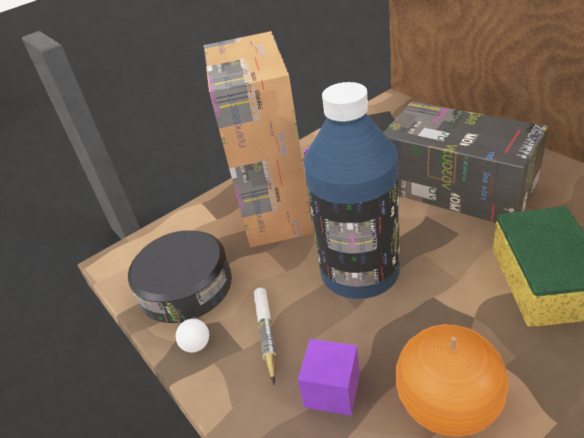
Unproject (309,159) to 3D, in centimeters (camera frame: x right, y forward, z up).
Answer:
(1.3, 38.7, 4.3)

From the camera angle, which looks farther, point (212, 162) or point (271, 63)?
point (212, 162)

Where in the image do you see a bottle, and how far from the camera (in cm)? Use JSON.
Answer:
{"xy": [353, 197], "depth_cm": 37.6}

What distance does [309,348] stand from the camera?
1.224ft

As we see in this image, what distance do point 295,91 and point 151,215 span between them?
0.91 meters

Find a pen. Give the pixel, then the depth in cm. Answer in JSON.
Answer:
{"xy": [265, 331], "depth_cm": 41.9}

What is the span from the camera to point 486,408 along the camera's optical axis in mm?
311

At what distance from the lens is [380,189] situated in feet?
1.24

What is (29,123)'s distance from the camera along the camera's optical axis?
2480 millimetres

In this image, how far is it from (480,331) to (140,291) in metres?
0.27

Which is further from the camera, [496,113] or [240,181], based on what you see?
[496,113]

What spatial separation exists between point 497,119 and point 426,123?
0.06 meters

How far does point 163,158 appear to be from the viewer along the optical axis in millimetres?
2080

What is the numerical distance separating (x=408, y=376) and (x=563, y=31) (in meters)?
0.36

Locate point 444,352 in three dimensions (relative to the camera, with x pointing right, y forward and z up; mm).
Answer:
(91, 321, -80)

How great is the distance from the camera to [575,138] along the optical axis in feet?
1.74

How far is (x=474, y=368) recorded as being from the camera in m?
0.31

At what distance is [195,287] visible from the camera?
1.421 ft

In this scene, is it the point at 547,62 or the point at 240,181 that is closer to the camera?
the point at 240,181
